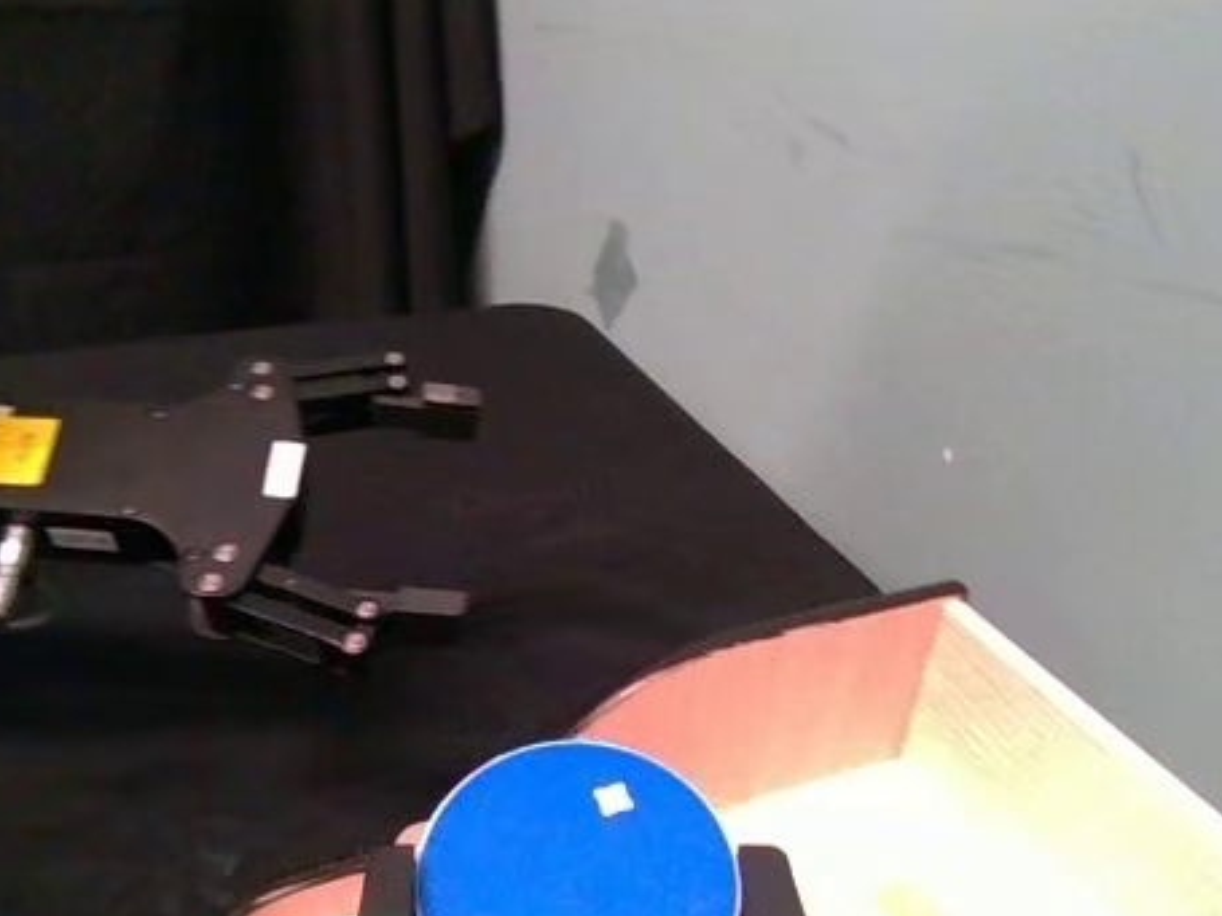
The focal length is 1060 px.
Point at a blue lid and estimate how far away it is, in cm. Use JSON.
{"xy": [578, 868], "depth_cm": 14.8}
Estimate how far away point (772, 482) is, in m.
0.59
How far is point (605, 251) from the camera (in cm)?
73.4
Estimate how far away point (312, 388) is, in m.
0.33
